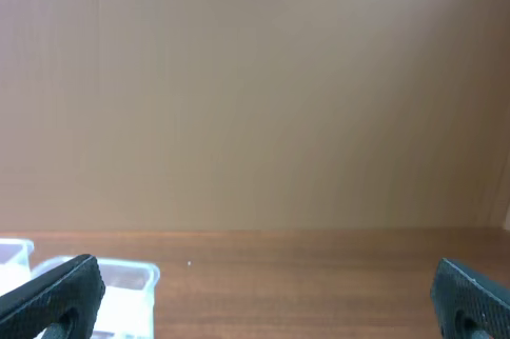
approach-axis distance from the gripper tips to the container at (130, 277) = 202 mm
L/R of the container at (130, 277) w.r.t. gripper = left
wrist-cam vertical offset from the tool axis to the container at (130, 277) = 207 mm down
